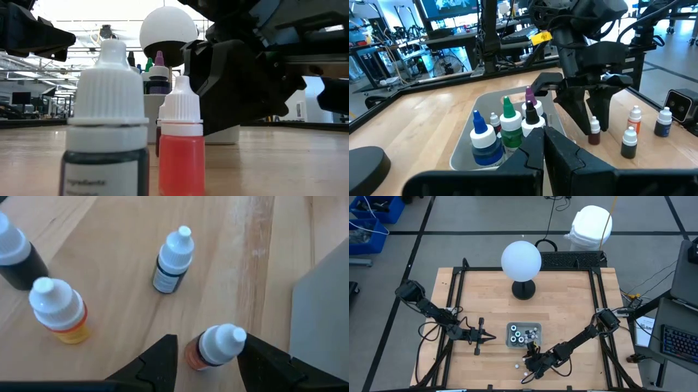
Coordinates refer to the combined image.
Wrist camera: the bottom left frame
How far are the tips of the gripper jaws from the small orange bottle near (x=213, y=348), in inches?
0.8
